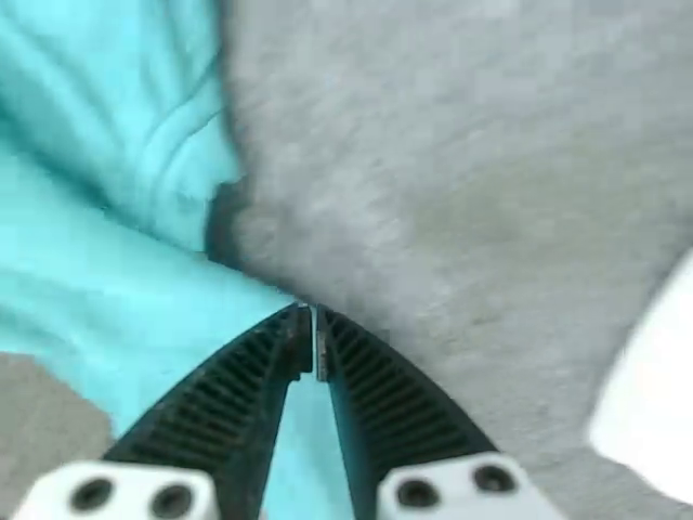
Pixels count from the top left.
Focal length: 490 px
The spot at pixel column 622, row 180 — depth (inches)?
around 5.6 in
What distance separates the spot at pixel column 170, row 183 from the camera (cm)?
around 14.3 cm
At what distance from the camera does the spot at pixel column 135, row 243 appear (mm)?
around 147 mm
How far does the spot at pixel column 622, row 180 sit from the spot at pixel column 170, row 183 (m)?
around 0.131 m
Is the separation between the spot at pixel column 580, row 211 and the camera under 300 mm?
yes
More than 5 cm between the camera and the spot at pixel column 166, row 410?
yes
